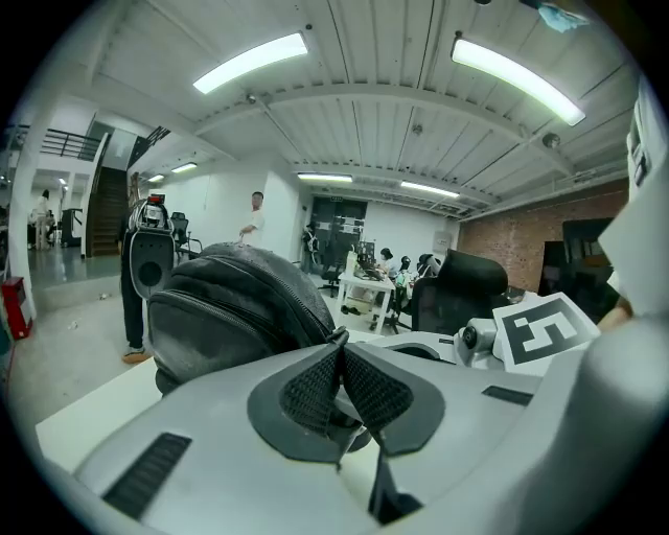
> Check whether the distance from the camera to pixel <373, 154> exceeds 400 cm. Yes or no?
no
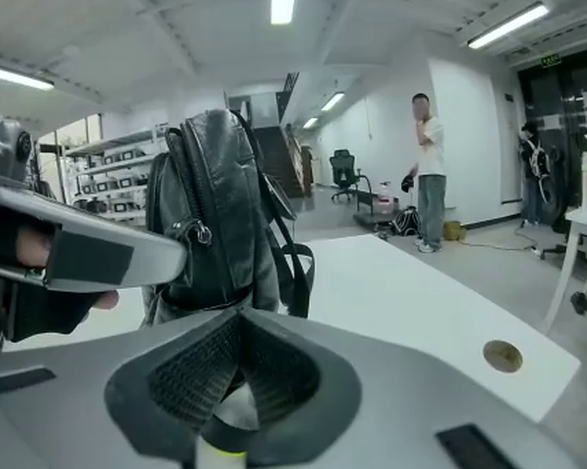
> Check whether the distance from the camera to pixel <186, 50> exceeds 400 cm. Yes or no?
no
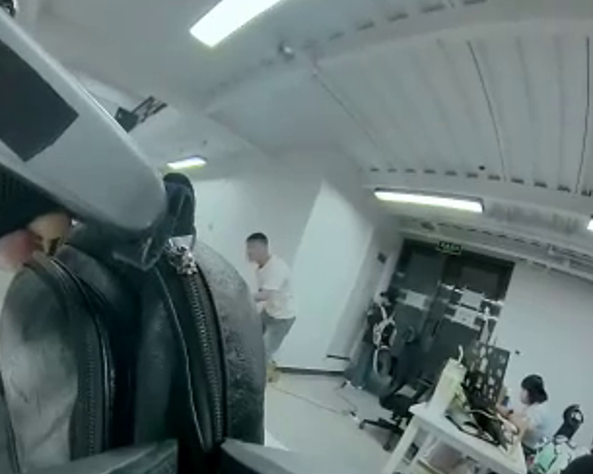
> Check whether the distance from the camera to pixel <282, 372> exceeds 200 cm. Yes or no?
yes
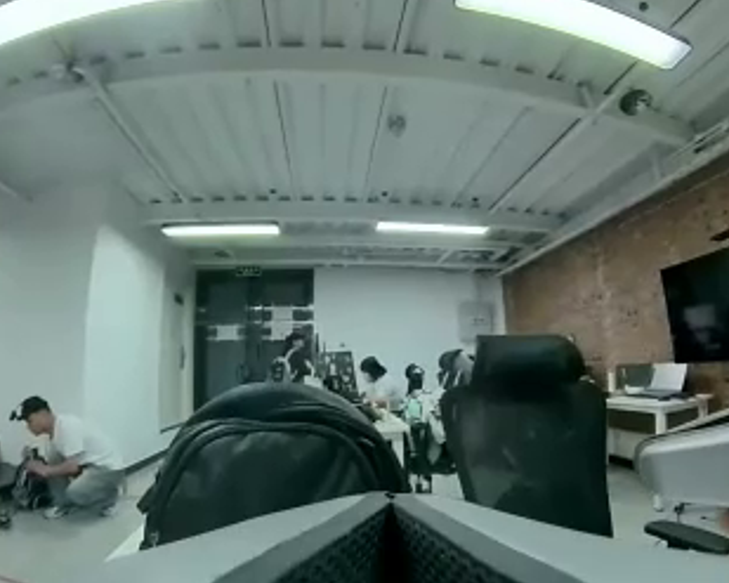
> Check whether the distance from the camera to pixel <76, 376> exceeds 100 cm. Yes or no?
yes
